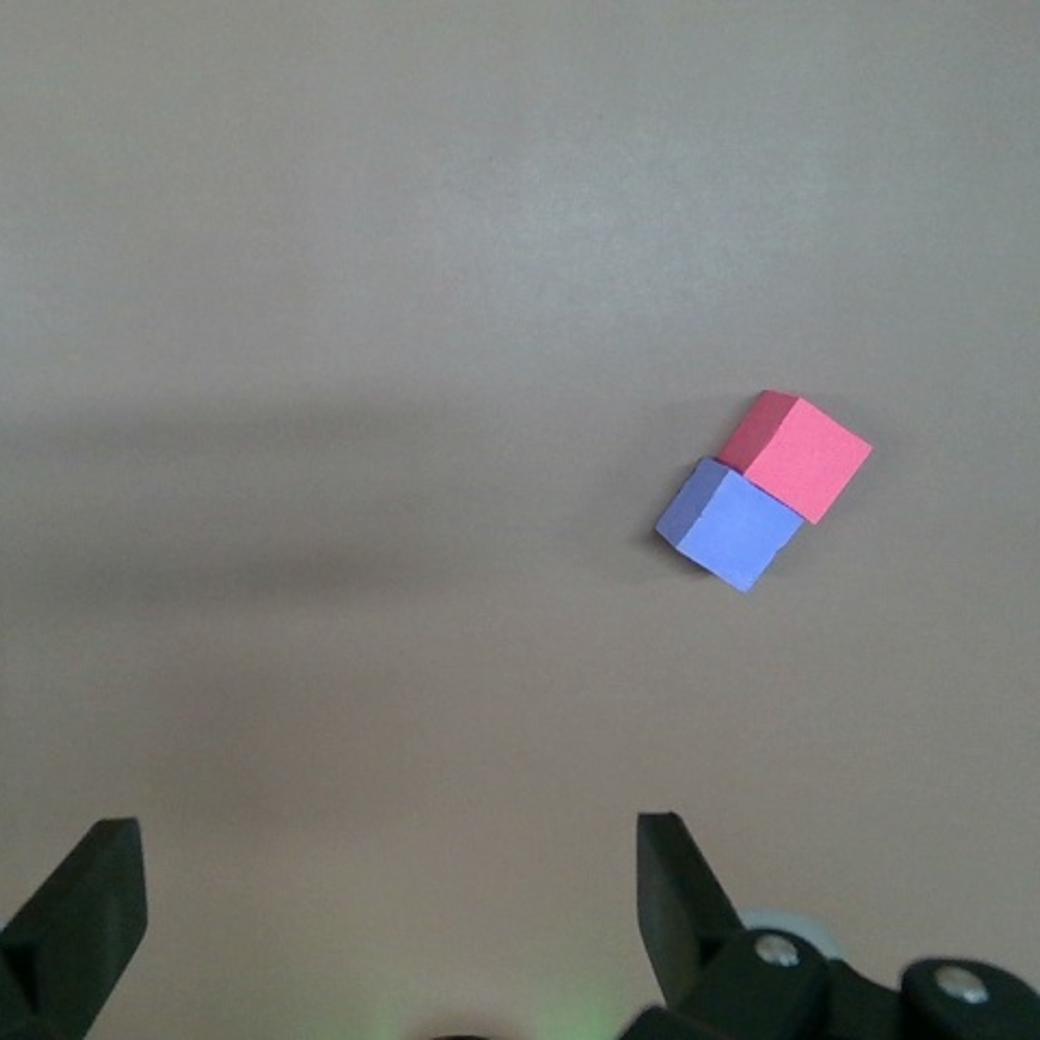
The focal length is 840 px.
Operator: Is a right pan the correct fix for the purple block located at (724,521) being off-centre?
Robot: yes
Operator: If you cut the picture in two and binned the half without the purple block located at (724,521), which half, left or right, did you bin?
Robot: left
